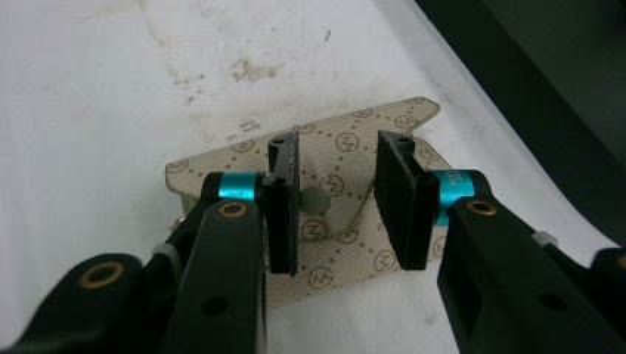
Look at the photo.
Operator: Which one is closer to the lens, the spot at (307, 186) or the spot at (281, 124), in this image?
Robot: spot at (307, 186)
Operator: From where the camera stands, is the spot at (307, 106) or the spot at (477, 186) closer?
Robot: spot at (477, 186)
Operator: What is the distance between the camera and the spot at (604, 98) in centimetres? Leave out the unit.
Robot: 17.3
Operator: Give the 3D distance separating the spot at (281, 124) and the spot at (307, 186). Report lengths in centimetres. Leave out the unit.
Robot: 4.6
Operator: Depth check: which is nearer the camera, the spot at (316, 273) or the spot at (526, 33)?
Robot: spot at (316, 273)
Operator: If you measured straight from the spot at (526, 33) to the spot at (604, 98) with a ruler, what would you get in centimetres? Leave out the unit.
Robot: 5.4
